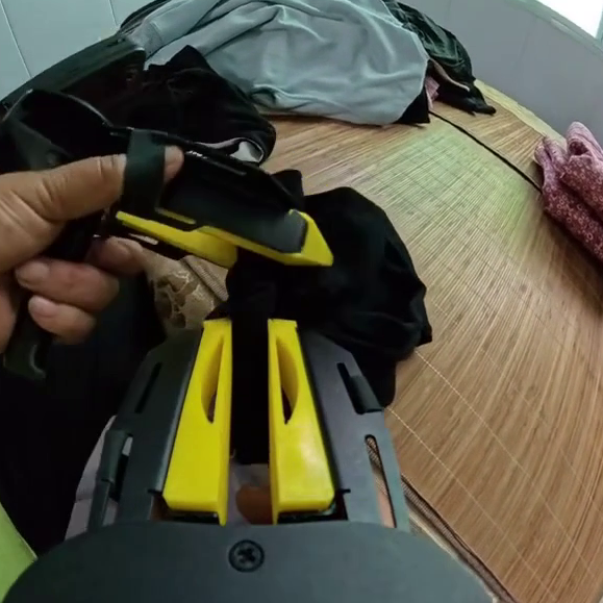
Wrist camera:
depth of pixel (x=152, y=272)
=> 30.8 cm
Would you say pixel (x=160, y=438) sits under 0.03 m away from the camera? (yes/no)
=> No
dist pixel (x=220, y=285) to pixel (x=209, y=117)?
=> 32.3 cm
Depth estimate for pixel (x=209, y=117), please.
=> 41.8 cm
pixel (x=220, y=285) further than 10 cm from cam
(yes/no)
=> Yes
